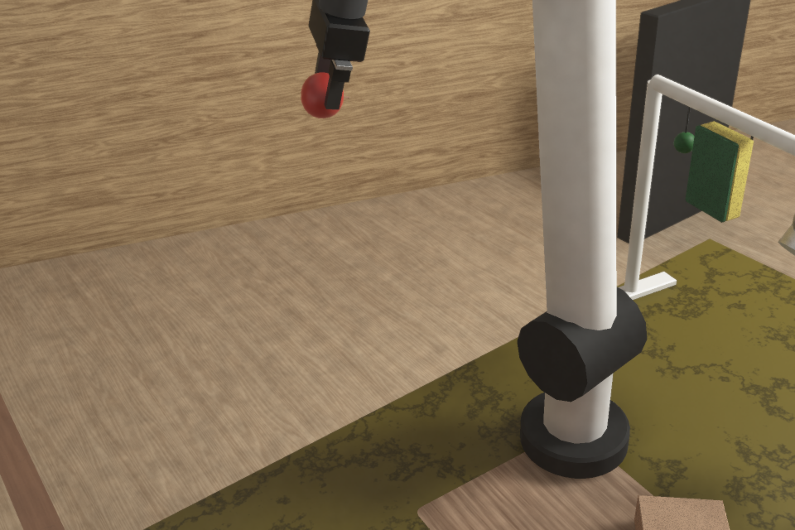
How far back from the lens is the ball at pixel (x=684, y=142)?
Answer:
113.7 cm
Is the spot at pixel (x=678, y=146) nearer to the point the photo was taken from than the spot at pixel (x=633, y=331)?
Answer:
no
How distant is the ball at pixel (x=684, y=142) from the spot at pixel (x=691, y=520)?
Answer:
49.3 cm
